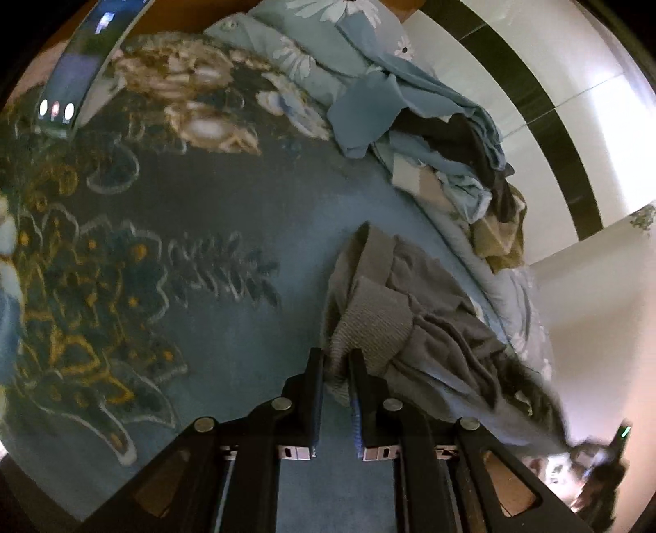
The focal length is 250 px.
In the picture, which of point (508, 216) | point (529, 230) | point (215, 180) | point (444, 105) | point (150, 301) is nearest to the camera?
point (150, 301)

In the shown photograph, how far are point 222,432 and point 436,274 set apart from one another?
0.314 meters

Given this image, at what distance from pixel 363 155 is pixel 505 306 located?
0.507 meters

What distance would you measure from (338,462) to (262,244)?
0.656 feet

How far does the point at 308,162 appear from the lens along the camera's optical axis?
0.987 ft

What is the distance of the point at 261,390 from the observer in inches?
6.47

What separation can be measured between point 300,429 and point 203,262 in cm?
14.8

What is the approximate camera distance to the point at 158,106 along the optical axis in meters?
0.177

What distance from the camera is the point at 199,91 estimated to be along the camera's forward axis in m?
0.221

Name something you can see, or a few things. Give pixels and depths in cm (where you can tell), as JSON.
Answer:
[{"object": "lit phone", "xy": [78, 78]}, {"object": "dark floral bedspread", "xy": [197, 229], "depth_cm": 17.6}, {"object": "grey garment", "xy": [447, 340]}]

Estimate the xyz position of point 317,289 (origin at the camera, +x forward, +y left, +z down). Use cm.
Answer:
(23.2, 1.4, 0.2)

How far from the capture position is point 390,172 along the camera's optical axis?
424 millimetres

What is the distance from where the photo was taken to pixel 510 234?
50.8 centimetres

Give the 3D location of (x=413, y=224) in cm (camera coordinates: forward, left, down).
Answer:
(41.8, -14.2, -11.2)

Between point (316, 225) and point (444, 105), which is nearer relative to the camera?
point (316, 225)

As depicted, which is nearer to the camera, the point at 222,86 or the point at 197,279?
the point at 197,279

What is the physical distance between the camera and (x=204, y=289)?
0.539 feet

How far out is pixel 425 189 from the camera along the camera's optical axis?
411mm
